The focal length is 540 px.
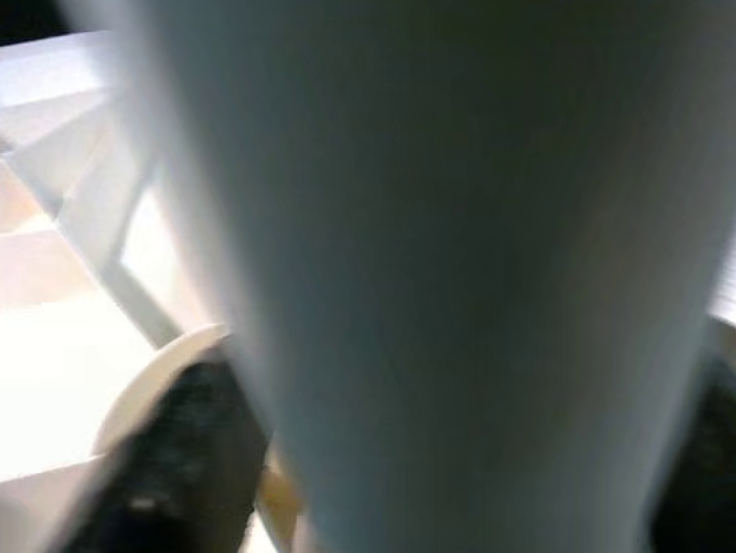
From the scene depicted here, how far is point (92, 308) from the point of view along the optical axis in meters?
0.22

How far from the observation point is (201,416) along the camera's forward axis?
0.07 m

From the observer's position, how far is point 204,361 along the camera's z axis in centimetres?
8.0

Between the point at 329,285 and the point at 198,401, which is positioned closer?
the point at 329,285

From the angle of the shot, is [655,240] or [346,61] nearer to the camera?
[346,61]

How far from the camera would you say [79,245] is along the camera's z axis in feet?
0.82

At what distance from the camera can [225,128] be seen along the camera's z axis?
4.6 cm

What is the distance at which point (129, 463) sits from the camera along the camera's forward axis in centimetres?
6.2

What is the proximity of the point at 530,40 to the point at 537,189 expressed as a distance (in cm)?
1.1

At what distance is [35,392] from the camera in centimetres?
18.7

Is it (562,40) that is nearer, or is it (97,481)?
(562,40)

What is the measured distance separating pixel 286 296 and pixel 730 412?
0.06 metres

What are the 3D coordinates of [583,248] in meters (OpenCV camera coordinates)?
(0.020, -0.003, 0.049)

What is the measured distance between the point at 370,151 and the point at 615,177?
24 millimetres

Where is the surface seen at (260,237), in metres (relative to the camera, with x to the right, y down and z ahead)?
(-0.010, -0.004, 0.052)

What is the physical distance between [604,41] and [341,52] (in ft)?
0.07

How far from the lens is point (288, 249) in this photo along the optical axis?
5.0cm

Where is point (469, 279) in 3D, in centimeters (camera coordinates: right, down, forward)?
(0.9, 0.0, 4.6)

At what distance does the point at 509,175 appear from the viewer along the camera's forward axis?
42 mm
